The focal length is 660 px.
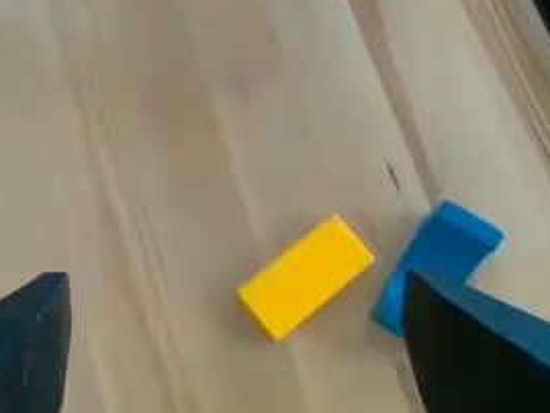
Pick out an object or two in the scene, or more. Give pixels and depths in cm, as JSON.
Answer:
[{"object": "loose yellow block", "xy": [303, 277], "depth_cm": 31.6}]

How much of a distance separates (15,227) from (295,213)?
0.141 metres

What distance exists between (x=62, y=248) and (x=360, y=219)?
15.0cm

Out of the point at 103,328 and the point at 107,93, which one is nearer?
the point at 103,328

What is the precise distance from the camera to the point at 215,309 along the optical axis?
322mm

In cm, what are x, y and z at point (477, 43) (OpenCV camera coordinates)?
(10.7, -8.8, 37.1)

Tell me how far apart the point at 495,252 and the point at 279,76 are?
0.140 m

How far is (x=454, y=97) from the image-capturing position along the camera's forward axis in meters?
0.362

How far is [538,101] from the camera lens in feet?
1.201

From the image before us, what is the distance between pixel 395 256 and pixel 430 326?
24.0cm

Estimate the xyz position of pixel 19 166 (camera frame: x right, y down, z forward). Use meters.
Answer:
(-0.132, -0.021, 0.329)

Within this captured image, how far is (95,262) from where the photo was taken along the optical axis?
321 millimetres

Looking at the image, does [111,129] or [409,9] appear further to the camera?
[409,9]

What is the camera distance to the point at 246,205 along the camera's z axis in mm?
336

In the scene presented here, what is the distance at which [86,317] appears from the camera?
31.5 cm

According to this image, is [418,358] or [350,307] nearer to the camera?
[418,358]

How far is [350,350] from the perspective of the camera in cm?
32.5

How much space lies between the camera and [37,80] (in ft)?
1.118
